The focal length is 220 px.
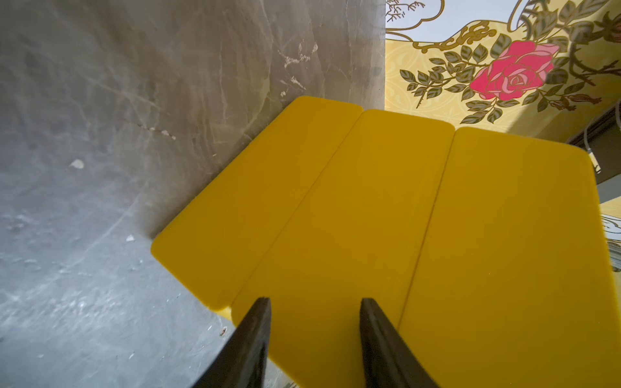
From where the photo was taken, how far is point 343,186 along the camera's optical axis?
5.54 inches

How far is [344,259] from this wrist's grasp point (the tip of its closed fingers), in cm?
2.9

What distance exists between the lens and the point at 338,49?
0.280 metres

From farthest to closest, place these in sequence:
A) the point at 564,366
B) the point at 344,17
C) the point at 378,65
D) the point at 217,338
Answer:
the point at 378,65
the point at 344,17
the point at 217,338
the point at 564,366

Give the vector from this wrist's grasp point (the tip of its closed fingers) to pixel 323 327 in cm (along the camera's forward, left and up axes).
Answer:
(0.2, -0.5, -0.8)

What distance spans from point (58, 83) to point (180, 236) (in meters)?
0.089

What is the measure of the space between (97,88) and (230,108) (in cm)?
7.7

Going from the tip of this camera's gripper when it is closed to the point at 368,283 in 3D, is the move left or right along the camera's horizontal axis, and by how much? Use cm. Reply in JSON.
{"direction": "right", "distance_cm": 2.7}

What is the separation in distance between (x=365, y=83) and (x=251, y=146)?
29.9 cm

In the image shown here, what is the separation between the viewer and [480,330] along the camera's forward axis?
88 millimetres

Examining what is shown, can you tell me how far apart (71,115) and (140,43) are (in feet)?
0.147

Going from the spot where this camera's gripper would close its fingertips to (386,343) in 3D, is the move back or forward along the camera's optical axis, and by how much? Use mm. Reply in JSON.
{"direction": "back", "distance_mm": 26}

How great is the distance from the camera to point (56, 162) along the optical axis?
0.316 feet

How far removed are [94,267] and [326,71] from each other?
0.269 m

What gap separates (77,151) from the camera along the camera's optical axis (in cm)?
10.1

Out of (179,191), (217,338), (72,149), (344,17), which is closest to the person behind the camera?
(72,149)

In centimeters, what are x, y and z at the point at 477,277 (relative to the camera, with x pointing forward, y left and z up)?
(9.9, -7.6, -3.8)

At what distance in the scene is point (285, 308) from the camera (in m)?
0.105

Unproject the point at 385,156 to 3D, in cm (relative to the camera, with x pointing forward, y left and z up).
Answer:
(14.9, -5.0, 2.1)

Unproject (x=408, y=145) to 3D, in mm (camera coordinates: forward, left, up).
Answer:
(152, -67, 29)

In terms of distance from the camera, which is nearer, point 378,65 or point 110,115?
point 110,115

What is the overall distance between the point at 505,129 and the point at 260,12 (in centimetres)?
59.7

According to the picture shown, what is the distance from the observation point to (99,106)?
10.3 centimetres

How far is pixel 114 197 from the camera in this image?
0.389 ft

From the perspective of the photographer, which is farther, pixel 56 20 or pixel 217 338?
pixel 217 338

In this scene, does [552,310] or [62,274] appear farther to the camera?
[62,274]

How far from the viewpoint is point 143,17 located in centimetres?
10.7
